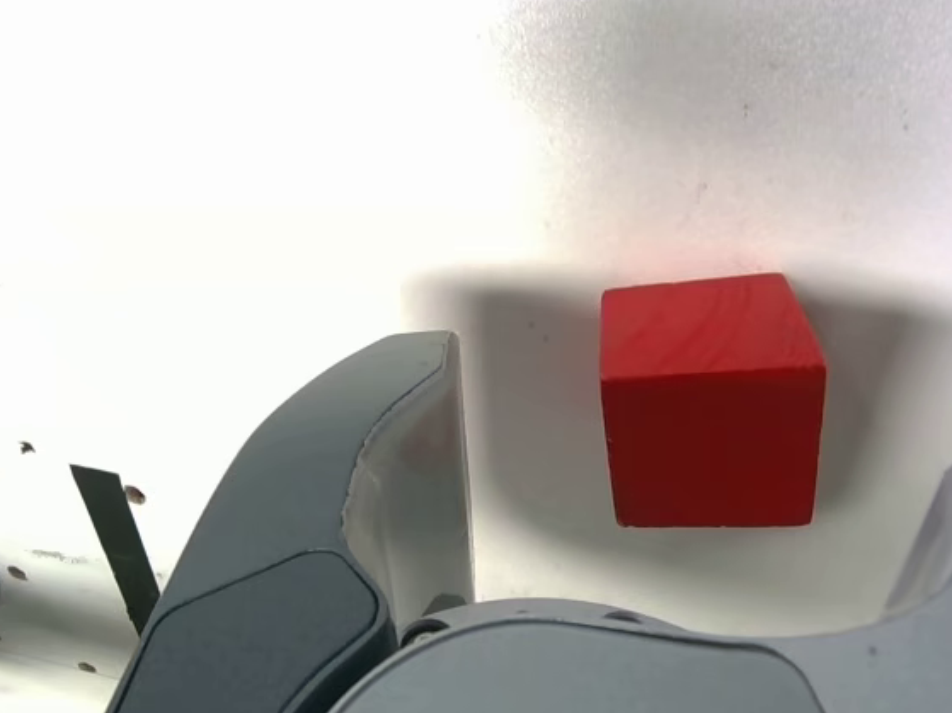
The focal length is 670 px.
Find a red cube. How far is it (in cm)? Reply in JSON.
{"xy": [714, 365], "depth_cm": 12.2}
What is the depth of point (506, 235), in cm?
15.7
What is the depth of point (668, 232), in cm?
14.9
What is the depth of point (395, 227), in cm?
16.2
